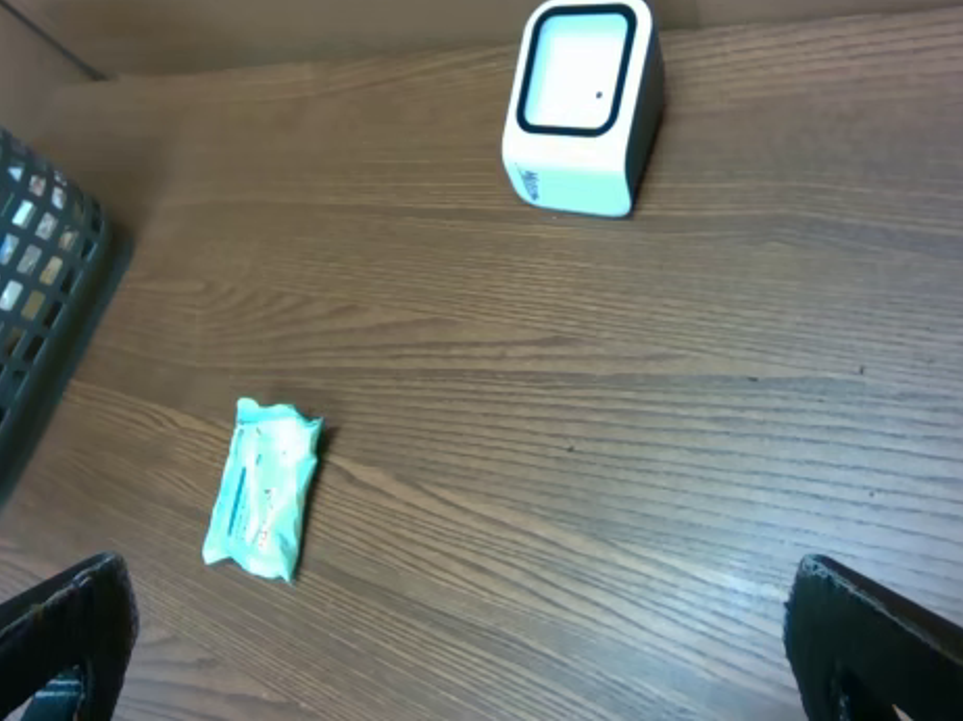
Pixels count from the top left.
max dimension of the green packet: 12.4 cm.
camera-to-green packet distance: 48.7 cm.
